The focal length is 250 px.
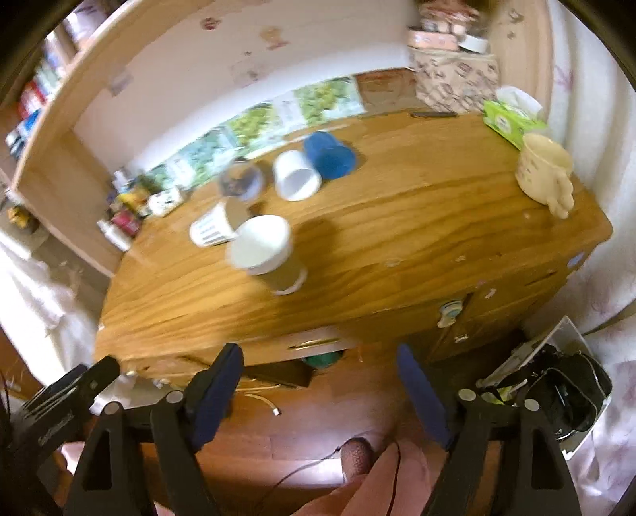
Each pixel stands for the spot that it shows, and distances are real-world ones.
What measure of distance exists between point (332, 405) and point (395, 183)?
0.840 meters

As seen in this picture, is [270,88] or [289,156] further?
[270,88]

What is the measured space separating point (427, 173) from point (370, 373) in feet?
2.550

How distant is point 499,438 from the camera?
57 millimetres

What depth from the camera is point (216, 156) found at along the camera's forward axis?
0.594 m

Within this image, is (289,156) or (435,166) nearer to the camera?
(435,166)

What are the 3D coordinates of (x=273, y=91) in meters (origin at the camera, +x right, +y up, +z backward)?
(-0.119, 0.466, -0.466)

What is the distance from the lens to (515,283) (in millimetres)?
267

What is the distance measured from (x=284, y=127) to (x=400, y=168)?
37.6 cm

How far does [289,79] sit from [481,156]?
0.464 m

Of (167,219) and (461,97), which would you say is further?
(167,219)

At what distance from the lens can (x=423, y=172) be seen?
1.131 feet

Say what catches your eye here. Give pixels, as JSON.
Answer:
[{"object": "brass drawer handle", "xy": [315, 342]}]

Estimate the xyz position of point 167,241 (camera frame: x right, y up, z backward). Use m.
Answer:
(-0.356, 0.090, -0.481)

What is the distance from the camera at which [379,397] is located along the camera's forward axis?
0.848 m

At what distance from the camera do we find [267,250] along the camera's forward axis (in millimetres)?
246

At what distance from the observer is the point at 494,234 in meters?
0.258

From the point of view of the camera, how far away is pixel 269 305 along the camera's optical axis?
1.015 ft
